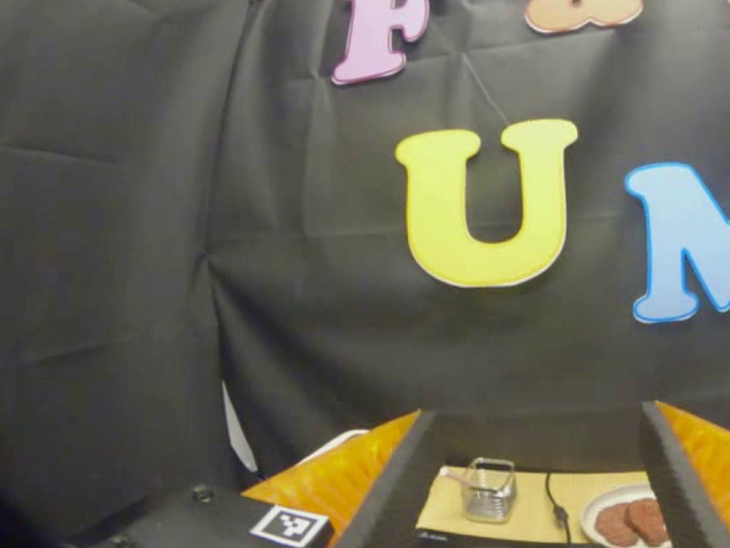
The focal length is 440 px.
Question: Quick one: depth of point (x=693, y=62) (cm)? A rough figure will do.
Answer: Approx. 55 cm.

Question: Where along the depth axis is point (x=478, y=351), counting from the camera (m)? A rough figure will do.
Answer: Approx. 0.78 m.

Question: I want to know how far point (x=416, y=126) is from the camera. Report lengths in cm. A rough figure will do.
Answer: Approx. 84 cm.

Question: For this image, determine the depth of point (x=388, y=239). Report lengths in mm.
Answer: Approx. 847 mm.

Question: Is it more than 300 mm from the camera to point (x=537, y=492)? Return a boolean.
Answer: True

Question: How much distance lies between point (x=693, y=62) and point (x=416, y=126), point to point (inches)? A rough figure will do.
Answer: Approx. 24 in.

